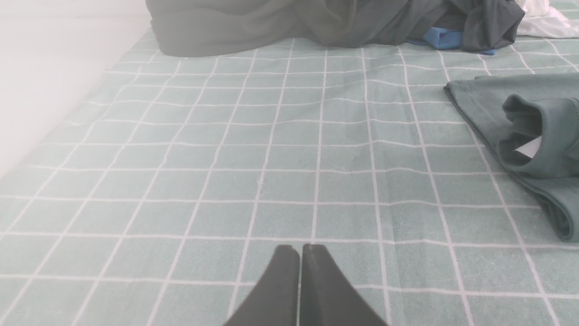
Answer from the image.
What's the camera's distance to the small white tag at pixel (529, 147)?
~12.2 inches

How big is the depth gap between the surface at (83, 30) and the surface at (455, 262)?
~17.8 inches

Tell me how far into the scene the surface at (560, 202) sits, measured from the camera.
~11.2 inches

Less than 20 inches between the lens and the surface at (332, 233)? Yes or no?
Yes

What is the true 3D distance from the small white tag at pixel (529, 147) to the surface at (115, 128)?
~14.8 inches

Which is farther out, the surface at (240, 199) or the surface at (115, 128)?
The surface at (115, 128)

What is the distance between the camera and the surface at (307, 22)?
~22.0 inches

